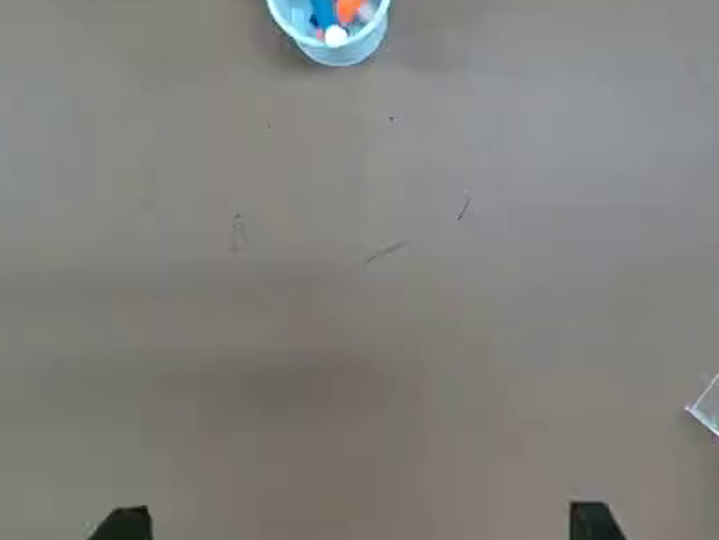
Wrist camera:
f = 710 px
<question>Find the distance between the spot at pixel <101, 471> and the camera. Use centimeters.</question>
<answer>Its depth is about 65.3 cm.</answer>
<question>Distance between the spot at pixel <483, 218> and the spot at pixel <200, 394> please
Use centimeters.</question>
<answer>It's about 29.3 cm.</answer>
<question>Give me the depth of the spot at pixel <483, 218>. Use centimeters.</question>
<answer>Somewhere near 60.1 cm.</answer>
